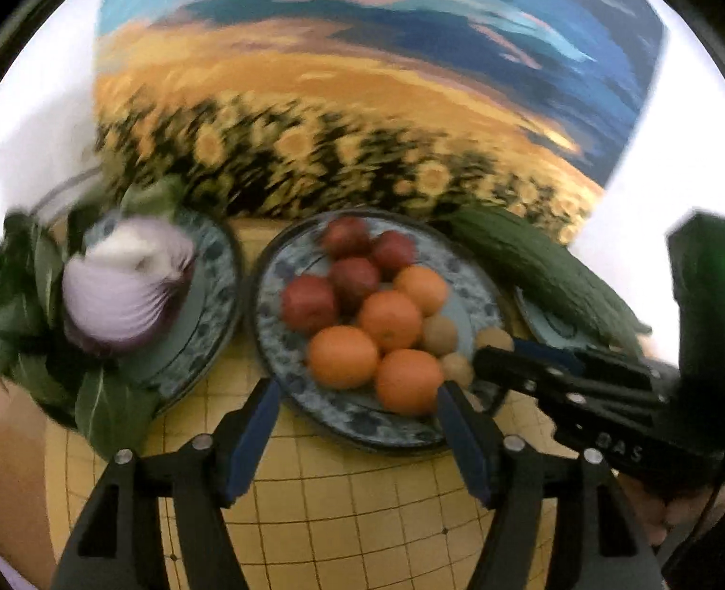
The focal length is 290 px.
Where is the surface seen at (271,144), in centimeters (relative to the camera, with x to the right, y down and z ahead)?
(-6.4, -10.7, 17.9)

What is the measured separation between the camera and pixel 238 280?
0.158 m

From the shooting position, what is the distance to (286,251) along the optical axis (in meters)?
0.181

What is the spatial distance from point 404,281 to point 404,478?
110 millimetres

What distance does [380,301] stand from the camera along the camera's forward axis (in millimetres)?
150

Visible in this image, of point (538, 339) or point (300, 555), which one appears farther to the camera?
point (538, 339)

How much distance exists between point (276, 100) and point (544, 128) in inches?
8.48

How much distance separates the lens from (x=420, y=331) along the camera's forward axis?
0.154 metres

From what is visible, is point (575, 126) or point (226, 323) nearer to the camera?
point (226, 323)

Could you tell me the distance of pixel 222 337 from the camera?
5.27 inches

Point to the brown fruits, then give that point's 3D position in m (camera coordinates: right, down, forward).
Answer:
(441, 335), at (0.044, 0.022, 0.157)

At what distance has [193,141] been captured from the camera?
0.530ft

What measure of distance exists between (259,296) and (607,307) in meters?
0.289

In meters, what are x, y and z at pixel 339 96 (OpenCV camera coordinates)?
(-0.014, -0.133, 0.161)

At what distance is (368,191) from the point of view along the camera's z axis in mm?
222

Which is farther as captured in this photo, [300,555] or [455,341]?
[455,341]

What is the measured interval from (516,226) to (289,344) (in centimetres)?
20.2

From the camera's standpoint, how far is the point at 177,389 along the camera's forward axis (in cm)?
11.3

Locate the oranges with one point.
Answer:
[343,357]
